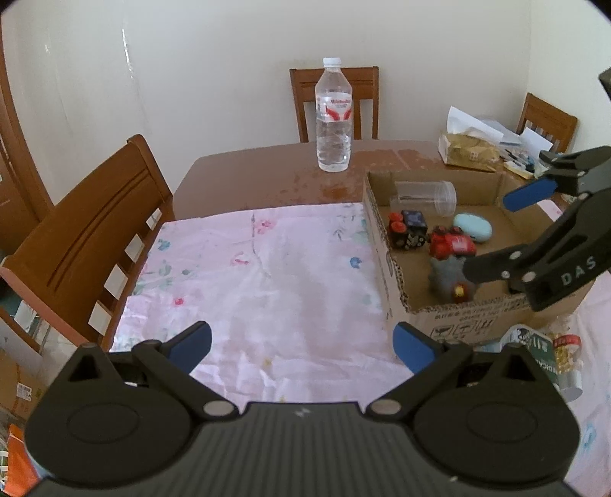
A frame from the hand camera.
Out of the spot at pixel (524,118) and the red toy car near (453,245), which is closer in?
The red toy car near (453,245).

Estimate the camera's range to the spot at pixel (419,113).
Around 118.3 cm.

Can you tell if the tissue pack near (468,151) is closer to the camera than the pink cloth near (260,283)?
No.

